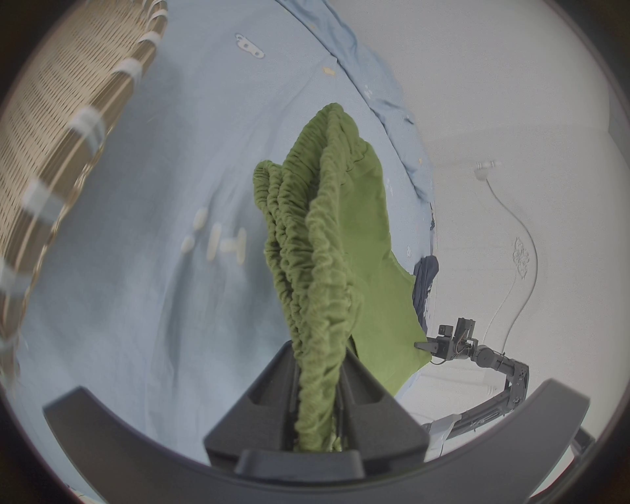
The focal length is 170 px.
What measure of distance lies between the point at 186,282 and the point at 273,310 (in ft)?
0.256

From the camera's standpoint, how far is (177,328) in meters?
0.090

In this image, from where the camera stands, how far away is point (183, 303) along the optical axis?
9.5 cm

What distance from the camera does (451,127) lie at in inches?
40.75

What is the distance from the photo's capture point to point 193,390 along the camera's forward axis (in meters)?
0.089

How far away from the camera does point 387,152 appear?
1.417 ft

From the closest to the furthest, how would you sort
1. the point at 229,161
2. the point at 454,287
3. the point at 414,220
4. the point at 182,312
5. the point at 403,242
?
the point at 182,312 → the point at 229,161 → the point at 403,242 → the point at 414,220 → the point at 454,287

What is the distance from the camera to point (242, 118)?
127mm

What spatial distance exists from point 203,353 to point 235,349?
0.086 ft

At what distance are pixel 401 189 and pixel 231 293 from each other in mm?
568

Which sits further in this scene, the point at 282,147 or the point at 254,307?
the point at 282,147

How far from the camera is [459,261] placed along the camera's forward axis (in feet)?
2.635

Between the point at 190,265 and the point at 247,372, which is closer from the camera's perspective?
the point at 190,265

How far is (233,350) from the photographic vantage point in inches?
4.66

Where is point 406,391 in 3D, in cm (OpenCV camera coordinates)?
(42.1, 64.0, 58.7)

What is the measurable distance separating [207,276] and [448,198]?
1.358 meters

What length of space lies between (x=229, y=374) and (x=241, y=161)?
180mm

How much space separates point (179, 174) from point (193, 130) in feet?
0.130

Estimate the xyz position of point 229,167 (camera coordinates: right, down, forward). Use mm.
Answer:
(-69, -69, 122)

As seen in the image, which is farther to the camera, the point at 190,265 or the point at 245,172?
the point at 245,172

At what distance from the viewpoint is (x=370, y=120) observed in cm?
36.1

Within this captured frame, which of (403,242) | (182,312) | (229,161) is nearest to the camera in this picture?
(182,312)

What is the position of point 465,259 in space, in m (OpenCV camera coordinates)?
(0.867, 0.041, 0.780)
